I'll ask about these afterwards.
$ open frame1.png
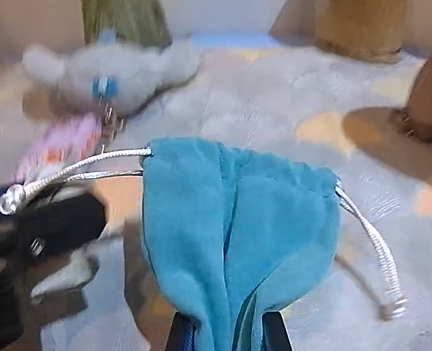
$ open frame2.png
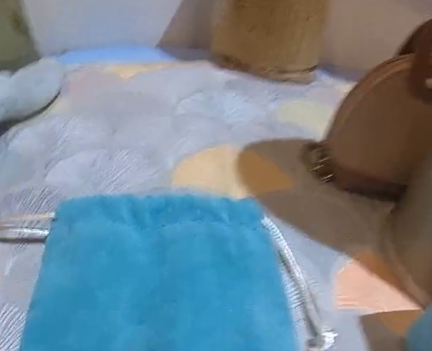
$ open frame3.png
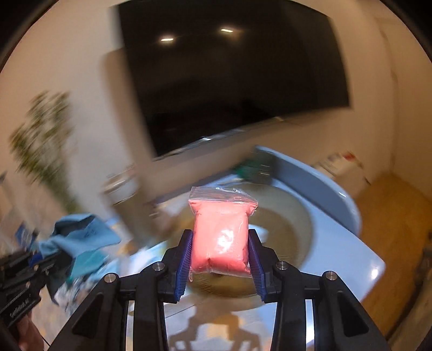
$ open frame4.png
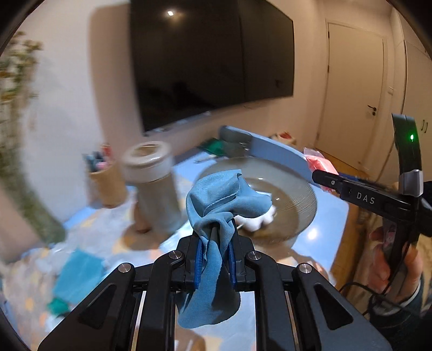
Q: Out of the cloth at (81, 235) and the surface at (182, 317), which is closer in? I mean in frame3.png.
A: The closer one is the cloth at (81, 235).
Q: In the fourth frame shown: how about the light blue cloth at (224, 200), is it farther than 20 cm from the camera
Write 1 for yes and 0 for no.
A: 0
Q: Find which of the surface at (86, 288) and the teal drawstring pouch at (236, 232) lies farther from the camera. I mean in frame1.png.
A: I think the surface at (86, 288).
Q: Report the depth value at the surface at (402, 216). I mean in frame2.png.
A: It's roughly 15.8 cm from the lens.
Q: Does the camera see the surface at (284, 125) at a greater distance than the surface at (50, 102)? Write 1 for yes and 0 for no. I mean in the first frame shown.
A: 0
